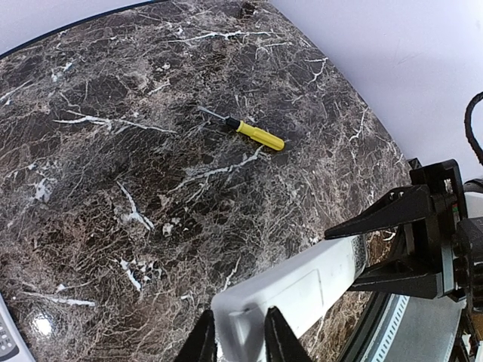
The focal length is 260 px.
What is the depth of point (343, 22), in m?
0.573
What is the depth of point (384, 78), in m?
0.596
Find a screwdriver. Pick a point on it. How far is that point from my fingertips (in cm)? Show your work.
Where the fingertips would meet: at (241, 319), depth ≈ 9.2 cm
Screwdriver: at (255, 133), depth ≈ 38.6 cm
Forward = object depth - fingertip depth = 38.6 - 9.2 = 29.4 cm
Right of the fingertips ≈ 2.8 cm
Down from the fingertips ≈ -12.7 cm
Total distance = sqrt(forward^2 + right^2 + down^2) = sqrt(29.4^2 + 2.8^2 + (-12.7)^2) = 32.1 cm
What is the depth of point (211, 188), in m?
0.339
